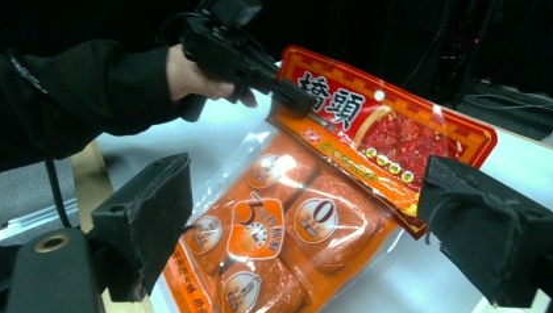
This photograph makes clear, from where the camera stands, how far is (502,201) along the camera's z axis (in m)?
0.065

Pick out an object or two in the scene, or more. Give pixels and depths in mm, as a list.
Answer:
- pack (294, 221): 241 mm

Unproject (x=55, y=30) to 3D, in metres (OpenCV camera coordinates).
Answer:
(-0.696, -0.397, 0.894)

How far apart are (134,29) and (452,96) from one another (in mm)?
1657

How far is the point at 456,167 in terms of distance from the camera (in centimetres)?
8.3

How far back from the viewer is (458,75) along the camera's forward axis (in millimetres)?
1633

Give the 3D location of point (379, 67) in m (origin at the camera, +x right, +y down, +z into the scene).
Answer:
(0.548, -0.472, 1.514)

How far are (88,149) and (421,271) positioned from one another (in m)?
0.477

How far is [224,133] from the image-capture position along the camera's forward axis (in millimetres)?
456

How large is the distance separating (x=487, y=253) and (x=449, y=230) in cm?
1.2

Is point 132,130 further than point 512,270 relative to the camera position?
Yes

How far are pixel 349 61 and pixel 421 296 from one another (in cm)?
157.7

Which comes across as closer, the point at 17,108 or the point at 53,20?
the point at 17,108

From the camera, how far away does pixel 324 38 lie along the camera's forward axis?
1.599 metres

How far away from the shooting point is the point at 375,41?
1447mm

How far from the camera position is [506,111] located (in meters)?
1.646

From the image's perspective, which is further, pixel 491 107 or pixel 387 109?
pixel 491 107

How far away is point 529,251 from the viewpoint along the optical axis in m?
0.061
